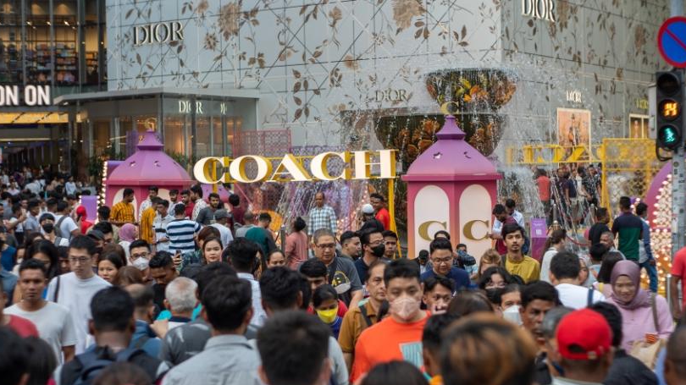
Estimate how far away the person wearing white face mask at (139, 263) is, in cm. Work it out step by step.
Edge pixels: (145, 240), (144, 281)
Real size ≈ 39.2 cm
Size in pixels = √((145 − 144)² + (281 − 240)²) = 41 px
Focal length ≈ 1160 px
Depth = focal length × real size ÷ size in pixels = 1160 × 39.2 ÷ 41 = 1109.1 cm
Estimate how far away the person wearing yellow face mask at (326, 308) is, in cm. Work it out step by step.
Edge pixels: (321, 285), (336, 338)
Real size ≈ 38.9 cm
Size in pixels = √((336 − 321)² + (338 − 285)²) = 55 px
Depth = focal length × real size ÷ size in pixels = 1160 × 38.9 ÷ 55 = 820.4 cm
